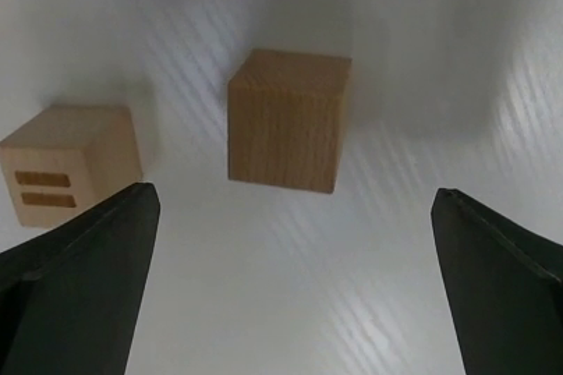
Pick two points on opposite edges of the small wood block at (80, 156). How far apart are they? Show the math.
Actual size ≈ 4.0 cm
Endpoints: (6, 182), (134, 139)
Size in the image = √((134 - 6)² + (182 - 139)²) = 135 px
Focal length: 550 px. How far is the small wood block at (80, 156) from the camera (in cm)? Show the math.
Distance = focal length · actual size / size in the image = 550 · 4.0 / 135 = 16.3 cm
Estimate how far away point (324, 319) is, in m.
0.208
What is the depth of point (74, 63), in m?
0.177
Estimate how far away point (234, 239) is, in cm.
19.8
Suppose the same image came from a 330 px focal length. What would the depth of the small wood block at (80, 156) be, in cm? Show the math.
Distance = focal length · actual size / size in the image = 330 · 4.0 / 135 = 9.8 cm
